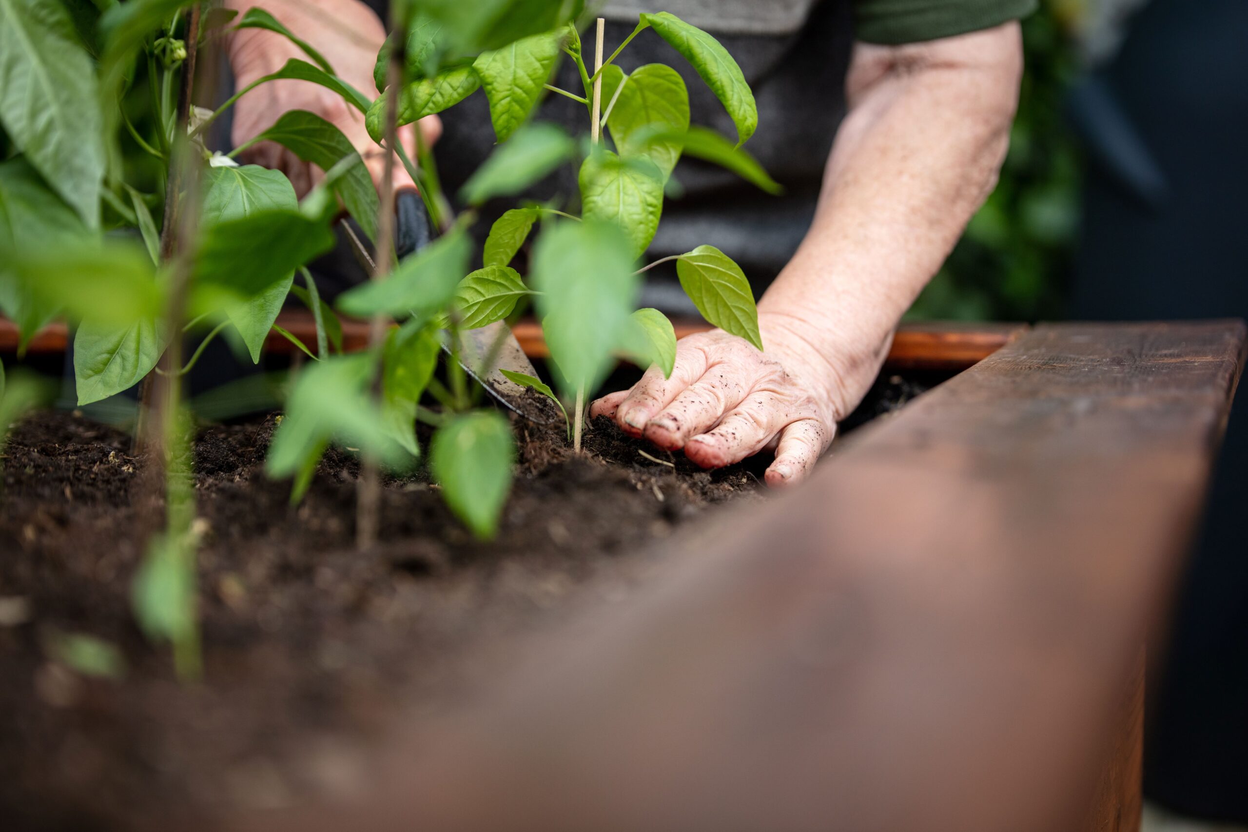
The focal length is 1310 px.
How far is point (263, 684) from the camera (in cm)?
50.6
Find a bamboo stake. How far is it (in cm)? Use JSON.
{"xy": [594, 137], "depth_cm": 73.1}
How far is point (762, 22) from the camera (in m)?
1.353
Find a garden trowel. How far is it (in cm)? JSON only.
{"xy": [479, 340], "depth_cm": 93.8}
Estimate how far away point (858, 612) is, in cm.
49.9
